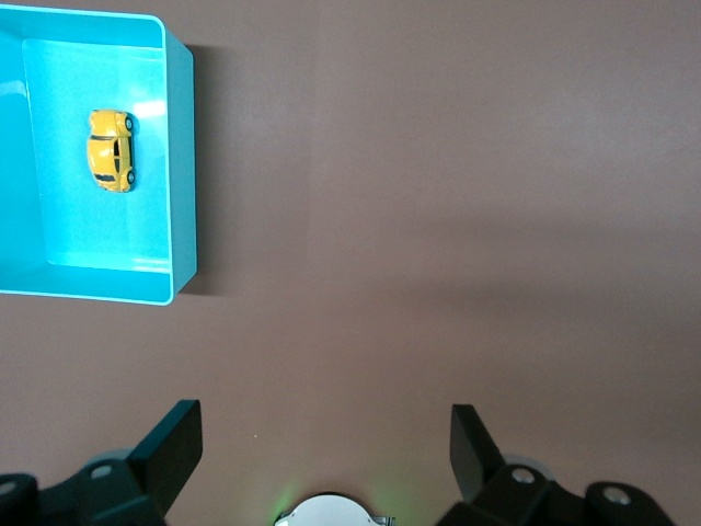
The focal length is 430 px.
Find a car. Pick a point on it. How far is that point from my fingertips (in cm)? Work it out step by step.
Where the fingertips would meet: pixel (327, 428), depth ≈ 16.4 cm
Car: pixel (111, 158), depth ≈ 54.2 cm
Ahead = object depth - fingertip depth = 54.2 - 16.4 = 37.8 cm
Right of the fingertips ≈ -30.2 cm
Down from the fingertips ≈ -20.3 cm
Total distance = √(ahead² + right² + down²) = √(37.8² + (-30.2)² + (-20.3)²) = 52.5 cm
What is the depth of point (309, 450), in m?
0.680
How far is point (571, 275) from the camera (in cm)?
59.7
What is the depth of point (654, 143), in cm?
55.1
